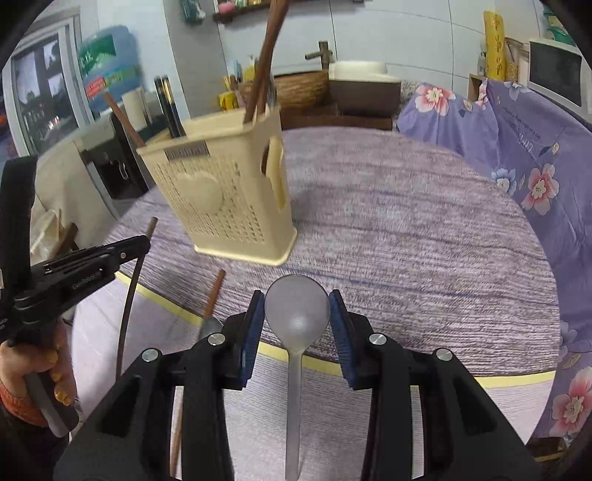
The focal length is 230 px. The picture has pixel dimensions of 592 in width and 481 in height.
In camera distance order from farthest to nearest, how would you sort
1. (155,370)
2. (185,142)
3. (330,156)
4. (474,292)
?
(330,156) → (474,292) → (185,142) → (155,370)

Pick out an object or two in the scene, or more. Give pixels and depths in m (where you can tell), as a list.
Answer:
- round purple-clothed table [407,241]: 0.245 m
- grey metal spoon [296,307]

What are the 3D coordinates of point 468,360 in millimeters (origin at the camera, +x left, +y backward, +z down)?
(-150, -134, 107)

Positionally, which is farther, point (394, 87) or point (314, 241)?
point (394, 87)

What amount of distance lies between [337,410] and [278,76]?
3.785 feet

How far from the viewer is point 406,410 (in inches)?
1.65

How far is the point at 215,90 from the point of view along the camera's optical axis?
0.906m

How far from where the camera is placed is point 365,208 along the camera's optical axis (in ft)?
0.973

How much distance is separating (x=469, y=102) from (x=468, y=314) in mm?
728

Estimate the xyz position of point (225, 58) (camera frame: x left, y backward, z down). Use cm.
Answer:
(38.4, -89.7, -97.5)

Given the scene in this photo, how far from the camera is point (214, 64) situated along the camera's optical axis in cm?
83.8

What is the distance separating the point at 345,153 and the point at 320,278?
0.963 ft

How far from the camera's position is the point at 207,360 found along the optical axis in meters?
0.063

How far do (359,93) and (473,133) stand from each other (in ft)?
1.295

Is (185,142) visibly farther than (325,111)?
No

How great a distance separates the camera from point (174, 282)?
0.252m

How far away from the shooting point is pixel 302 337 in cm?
11.5

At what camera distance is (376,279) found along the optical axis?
0.219 m
